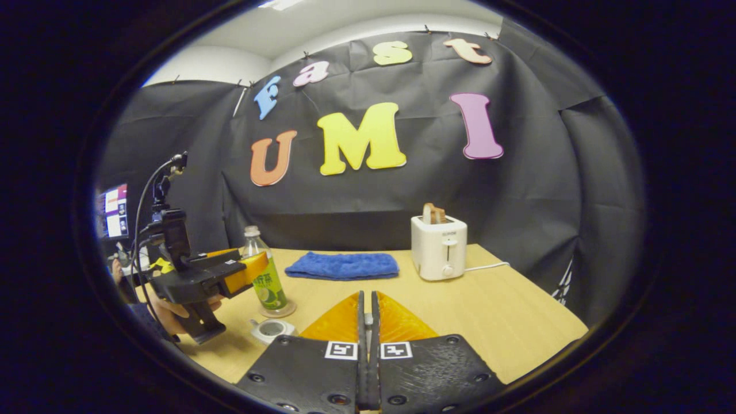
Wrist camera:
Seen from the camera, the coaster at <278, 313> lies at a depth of 311 mm.
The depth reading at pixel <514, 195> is 523 mm.
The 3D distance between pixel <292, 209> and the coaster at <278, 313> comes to 560 mm.
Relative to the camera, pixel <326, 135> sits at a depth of 740 mm.
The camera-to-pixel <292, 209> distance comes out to 781 mm.
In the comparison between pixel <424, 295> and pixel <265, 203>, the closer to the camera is pixel <424, 295>.
